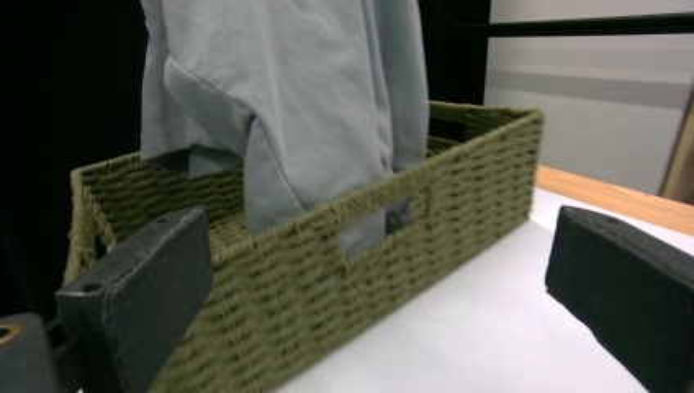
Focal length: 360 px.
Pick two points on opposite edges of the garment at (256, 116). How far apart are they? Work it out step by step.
Real size ≈ 20.1 cm
Edge pixels: (143, 116), (428, 116)
Apparent size = 428 - 143 = 285 px
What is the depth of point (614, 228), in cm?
8.0
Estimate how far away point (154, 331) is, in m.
0.069
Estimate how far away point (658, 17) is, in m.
0.829
